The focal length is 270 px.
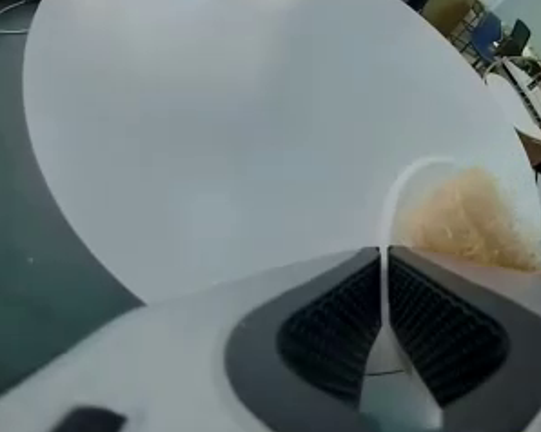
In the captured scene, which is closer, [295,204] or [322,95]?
[295,204]

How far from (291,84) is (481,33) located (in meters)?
3.399

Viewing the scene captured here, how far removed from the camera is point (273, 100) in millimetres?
168

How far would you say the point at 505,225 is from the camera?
84 millimetres

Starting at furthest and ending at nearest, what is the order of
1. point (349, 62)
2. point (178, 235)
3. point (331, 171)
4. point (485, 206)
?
point (349, 62) > point (331, 171) > point (178, 235) > point (485, 206)

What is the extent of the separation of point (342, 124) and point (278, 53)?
7.3 cm

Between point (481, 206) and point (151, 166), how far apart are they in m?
0.143

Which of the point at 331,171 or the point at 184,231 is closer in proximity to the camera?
the point at 184,231

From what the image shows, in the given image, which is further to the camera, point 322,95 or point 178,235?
point 322,95

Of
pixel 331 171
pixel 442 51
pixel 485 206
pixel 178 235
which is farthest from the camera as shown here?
pixel 442 51

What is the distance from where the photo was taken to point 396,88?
0.216 m

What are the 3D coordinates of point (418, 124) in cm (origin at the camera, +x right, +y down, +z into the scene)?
(12.7, -7.6, 20.7)

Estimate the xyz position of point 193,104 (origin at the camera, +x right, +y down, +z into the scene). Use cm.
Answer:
(-4.5, -5.8, 14.9)

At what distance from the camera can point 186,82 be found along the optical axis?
0.151 meters

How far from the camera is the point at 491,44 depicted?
2.018 metres

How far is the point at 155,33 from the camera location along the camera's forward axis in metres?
0.153

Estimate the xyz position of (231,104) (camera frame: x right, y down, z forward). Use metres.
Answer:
(-0.025, -0.062, 0.157)

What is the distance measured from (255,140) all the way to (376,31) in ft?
0.736

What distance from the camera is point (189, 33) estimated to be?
16.2cm

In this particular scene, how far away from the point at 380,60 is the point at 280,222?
0.656 ft

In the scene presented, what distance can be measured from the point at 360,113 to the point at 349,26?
126 mm

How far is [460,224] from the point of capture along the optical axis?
0.091 metres

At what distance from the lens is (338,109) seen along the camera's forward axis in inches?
7.20
